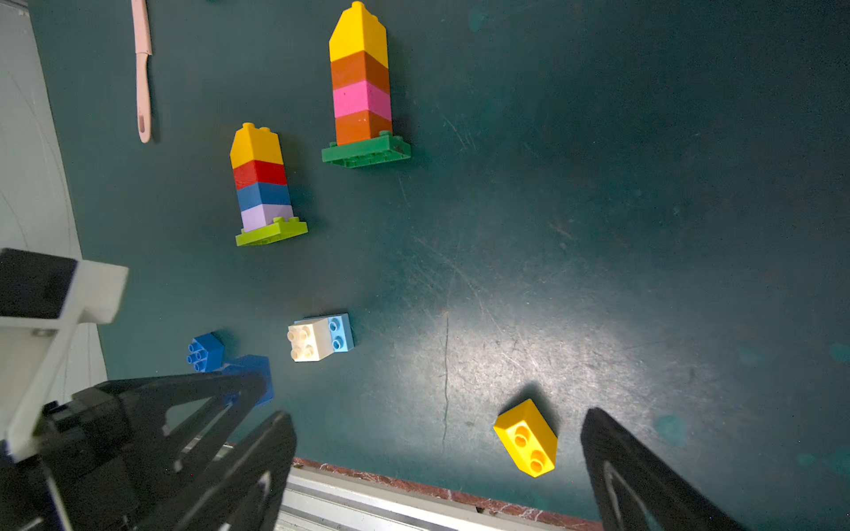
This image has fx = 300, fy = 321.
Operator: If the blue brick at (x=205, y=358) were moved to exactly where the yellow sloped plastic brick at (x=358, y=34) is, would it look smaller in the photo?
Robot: no
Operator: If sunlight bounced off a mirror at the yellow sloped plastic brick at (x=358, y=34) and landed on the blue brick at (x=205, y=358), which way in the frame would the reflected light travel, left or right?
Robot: left
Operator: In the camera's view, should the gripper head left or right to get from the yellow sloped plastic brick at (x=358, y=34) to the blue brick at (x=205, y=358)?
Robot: left
